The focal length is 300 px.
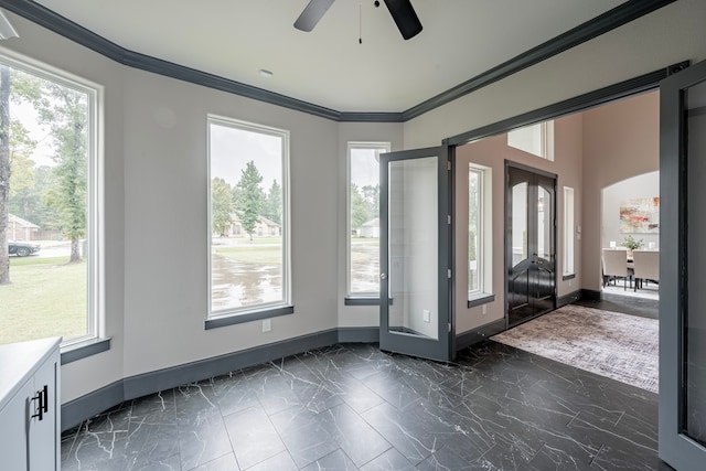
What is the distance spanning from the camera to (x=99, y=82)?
89.6 inches

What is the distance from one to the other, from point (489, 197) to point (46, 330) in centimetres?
450

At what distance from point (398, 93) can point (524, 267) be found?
326cm

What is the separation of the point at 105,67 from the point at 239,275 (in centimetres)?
203

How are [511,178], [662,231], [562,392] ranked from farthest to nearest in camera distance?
[511,178] → [562,392] → [662,231]

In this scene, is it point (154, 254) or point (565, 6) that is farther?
point (154, 254)

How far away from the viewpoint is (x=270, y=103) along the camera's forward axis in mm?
3164

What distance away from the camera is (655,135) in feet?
17.8

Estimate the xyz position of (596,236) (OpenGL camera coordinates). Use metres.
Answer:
(4.94, -0.02, -6.01)

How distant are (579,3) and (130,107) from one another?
3.33 metres

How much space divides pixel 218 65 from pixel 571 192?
644 cm

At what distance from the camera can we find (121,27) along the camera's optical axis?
2104 mm

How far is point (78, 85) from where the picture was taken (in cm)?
222

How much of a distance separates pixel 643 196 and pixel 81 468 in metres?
11.3

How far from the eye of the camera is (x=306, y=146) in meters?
3.42

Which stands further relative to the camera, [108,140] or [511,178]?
[511,178]

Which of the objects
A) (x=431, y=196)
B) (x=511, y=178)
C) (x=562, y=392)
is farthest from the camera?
(x=511, y=178)

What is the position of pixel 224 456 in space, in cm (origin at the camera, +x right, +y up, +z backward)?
(-80, -137, -184)

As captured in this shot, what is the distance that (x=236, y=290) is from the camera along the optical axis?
305cm

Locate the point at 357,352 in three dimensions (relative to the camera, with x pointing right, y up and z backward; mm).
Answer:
(57, -1343, -3400)

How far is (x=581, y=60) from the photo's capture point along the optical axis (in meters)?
2.09

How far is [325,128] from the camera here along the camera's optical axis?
3.55m

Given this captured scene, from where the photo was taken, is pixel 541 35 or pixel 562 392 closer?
pixel 541 35
